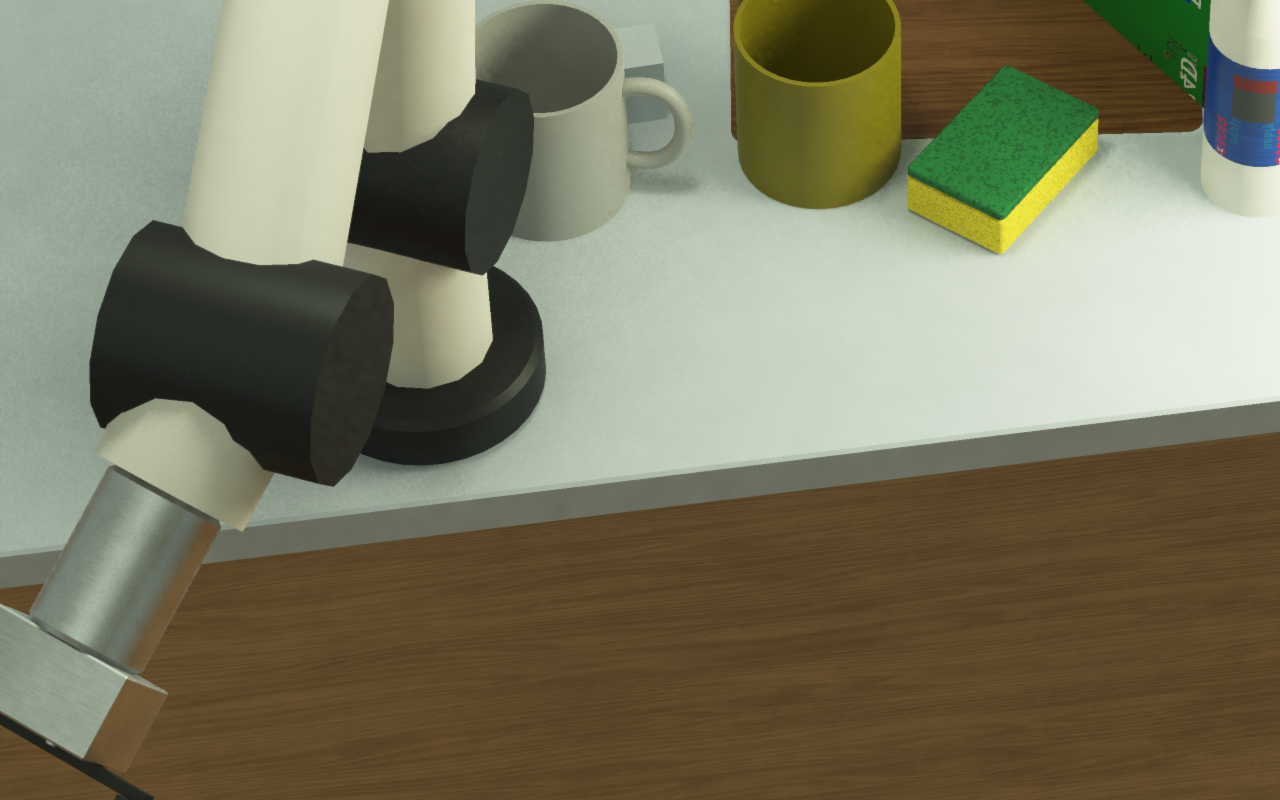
Where along the depth axis is the sponge at pixel (1002, 159), counting from the camera? (in feet) Leave out the unit.
9.3
What's the camera depth reading for the mug at pixel (573, 113)? (in feet) Leave out the unit.
9.2
If you measured straight from the mug at pixel (573, 113) to the sponge at pixel (1002, 159) with a ruler, what would you get? (in feet) Leave out the unit.
0.8
How far does the point at (1261, 641) lie from the point of view of this shot? (in feet) Leave out the unit.
12.0
how far is it the point at (205, 17) to the point at (1212, 754)
(in feet) Leave out the unit.
3.3
5 feet — is the point at (393, 259) closer than that to the camera?
No
